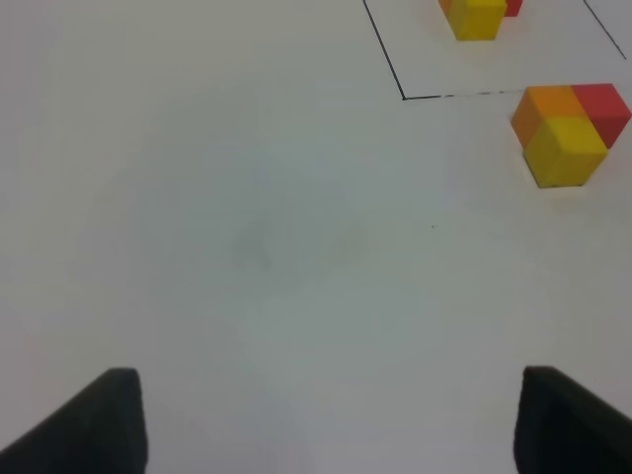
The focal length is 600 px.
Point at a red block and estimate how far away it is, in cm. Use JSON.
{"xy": [602, 103], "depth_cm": 49.3}
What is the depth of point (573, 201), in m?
0.480
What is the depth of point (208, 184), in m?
0.458
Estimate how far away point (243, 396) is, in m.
0.358
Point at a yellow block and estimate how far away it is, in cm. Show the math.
Location: (567, 150)
Opposite edges: (525, 153), (606, 149)
Size in pixels = √((606 − 525)² + (153 − 149)²) = 81 px
Actual size ≈ 6.3 cm
Distance from the camera = focal length × actual size / size in pixels = 600 × 6.3 / 81 = 46.7 cm
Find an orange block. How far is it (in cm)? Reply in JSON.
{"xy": [543, 103], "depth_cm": 49.3}
